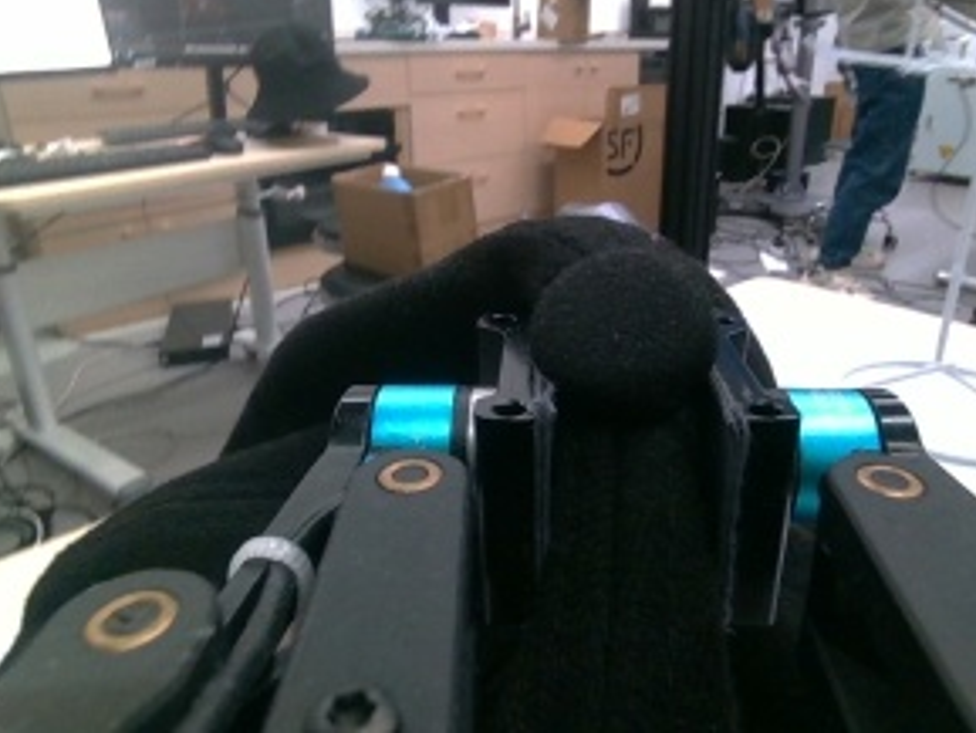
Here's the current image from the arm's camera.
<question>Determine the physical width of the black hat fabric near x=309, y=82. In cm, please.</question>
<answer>18.7 cm</answer>
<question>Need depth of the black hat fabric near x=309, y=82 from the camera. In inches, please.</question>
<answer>58.4 in</answer>
